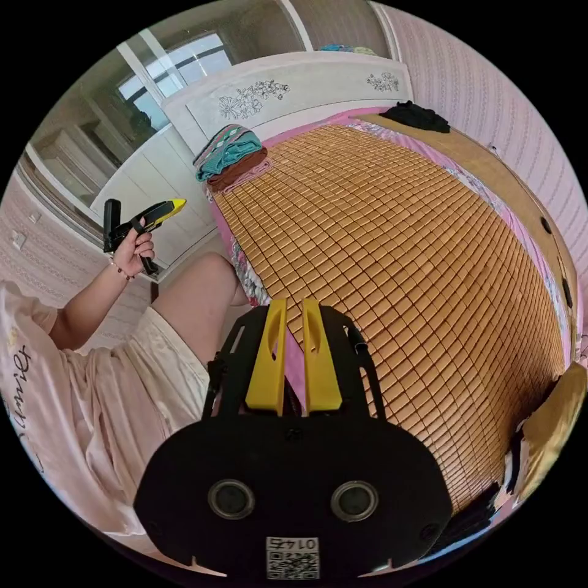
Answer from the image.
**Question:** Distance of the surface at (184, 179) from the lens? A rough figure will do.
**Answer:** approx. 0.88 meters

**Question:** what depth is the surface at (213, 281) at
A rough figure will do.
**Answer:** approx. 0.41 meters

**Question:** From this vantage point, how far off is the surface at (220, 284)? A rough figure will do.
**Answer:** approx. 0.42 meters

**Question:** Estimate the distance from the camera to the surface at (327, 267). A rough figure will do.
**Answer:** approx. 0.38 meters

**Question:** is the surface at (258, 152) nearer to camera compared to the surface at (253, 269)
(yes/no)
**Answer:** no

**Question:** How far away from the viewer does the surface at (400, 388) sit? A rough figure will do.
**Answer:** approx. 0.27 meters

